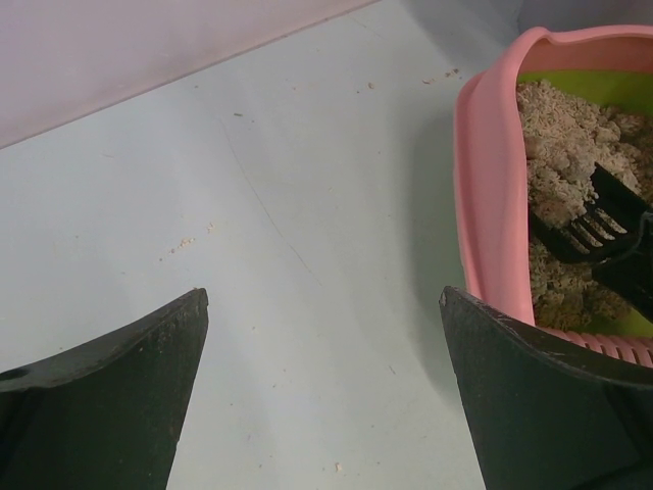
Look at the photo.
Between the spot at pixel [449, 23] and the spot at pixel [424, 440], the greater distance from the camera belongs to the spot at pixel [449, 23].
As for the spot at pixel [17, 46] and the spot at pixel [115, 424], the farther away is the spot at pixel [17, 46].
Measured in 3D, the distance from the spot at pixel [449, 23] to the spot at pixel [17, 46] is 21.1 in.
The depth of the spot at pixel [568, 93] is 17.5 in.
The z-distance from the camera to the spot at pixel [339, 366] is 15.7 in.
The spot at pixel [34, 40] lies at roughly 17.0 in from the camera.
